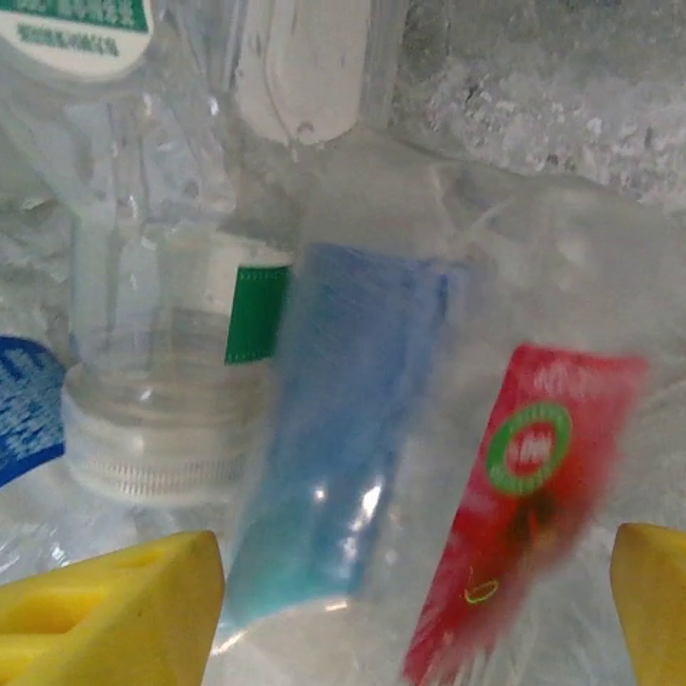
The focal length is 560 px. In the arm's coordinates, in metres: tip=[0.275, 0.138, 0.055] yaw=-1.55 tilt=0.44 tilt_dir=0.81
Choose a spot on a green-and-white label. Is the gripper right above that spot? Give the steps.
Green-and-white label: at (87, 39)
Where the gripper would land: (471, 470)
Error right in the image ≈ -0.037 m
Error up in the image ≈ 0.079 m
Image right, in the arm's axes = (cos(yaw), sin(yaw)) = (cos(-1.55), sin(-1.55)) = (0.021, -1.000)
Image up, in the arm's axes = (-sin(yaw), cos(yaw)) = (1.000, 0.021)
Move = error right * image right + error up * image up = -0.037 * (0.021, -1.000) + 0.079 * (1.000, 0.021) = (0.078, 0.039) m
Goal = tip + move = (0.275, 0.138) + (0.078, 0.039) = (0.353, 0.177) m
Distance to move = sqrt(0.078^2 + 0.039^2) = 0.087 m
Lined up (within 0.02 m)? 0.087 >= 0.02, so no
